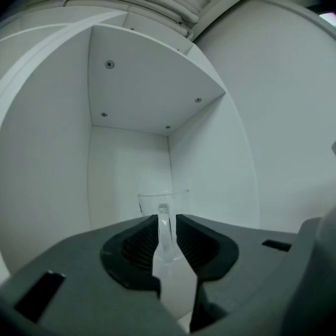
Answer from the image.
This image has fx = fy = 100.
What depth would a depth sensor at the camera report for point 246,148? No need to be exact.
16 cm.
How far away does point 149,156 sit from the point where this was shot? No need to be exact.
32 cm.
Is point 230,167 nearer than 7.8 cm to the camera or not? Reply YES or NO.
NO.
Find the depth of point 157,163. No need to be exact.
33 cm.
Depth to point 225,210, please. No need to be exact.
19 cm.
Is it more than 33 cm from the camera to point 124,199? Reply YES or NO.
NO.
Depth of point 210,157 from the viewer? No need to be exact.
22 cm.
